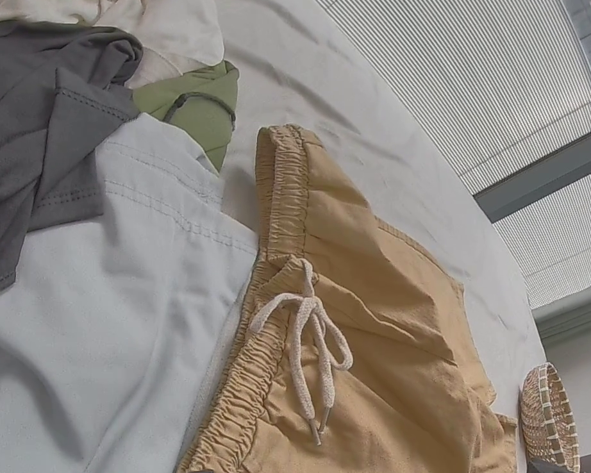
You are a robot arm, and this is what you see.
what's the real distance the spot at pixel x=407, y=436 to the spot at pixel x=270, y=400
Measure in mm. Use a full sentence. The distance separating the spot at pixel x=407, y=436 and the spot at pixel x=270, y=400 is roughly 166 millimetres.
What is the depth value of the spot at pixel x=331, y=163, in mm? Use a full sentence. The photo places the spot at pixel x=331, y=163 at a depth of 299 millimetres.
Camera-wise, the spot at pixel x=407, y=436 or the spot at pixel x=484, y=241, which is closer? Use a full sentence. Comparing the spot at pixel x=407, y=436 with the spot at pixel x=484, y=241, the nearer to the camera is the spot at pixel x=407, y=436.
